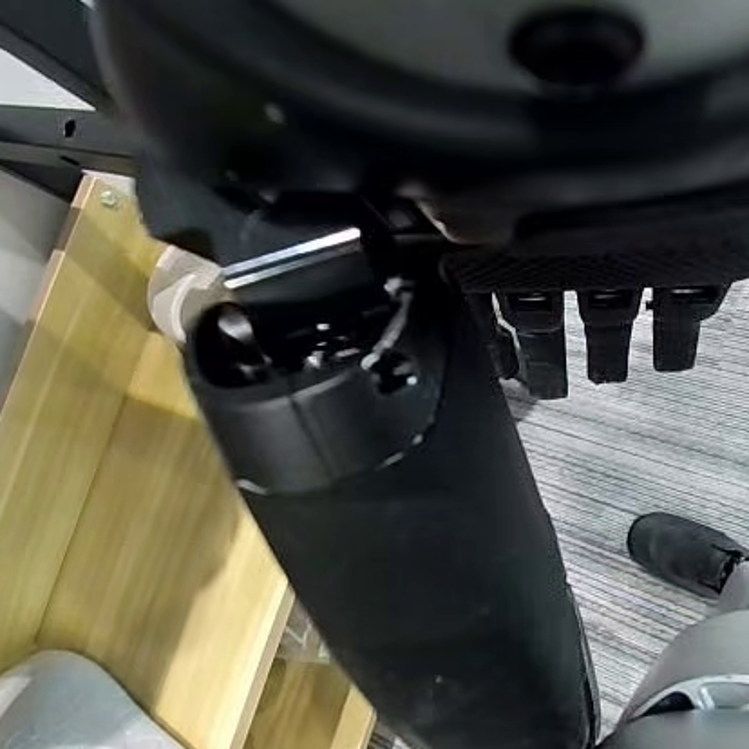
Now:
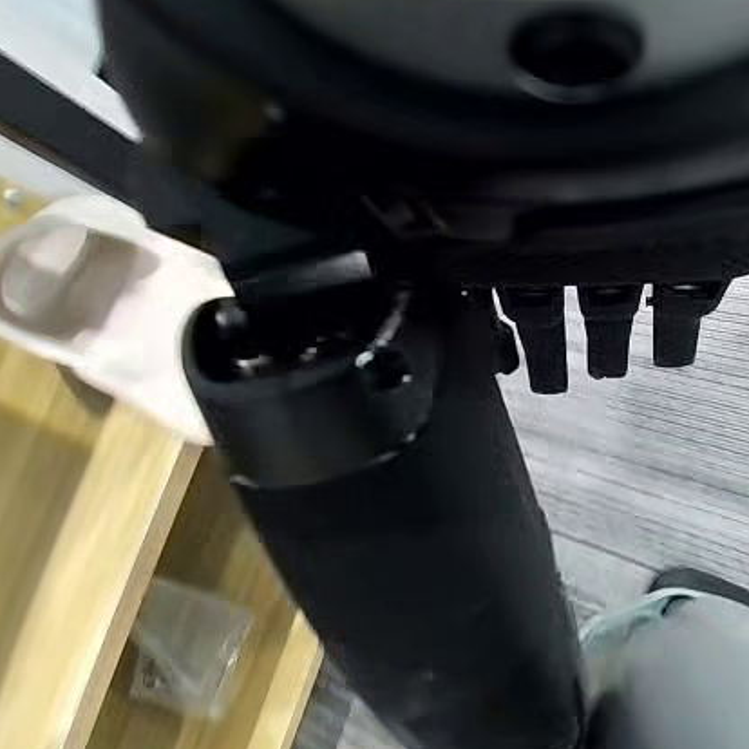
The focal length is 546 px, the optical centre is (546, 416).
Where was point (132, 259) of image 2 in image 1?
hidden
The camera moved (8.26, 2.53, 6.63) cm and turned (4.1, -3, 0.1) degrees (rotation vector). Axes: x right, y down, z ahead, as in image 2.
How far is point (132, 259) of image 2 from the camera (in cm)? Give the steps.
In image 1: hidden, so can't triangulate
Estimated depth ≈ 27.4 cm
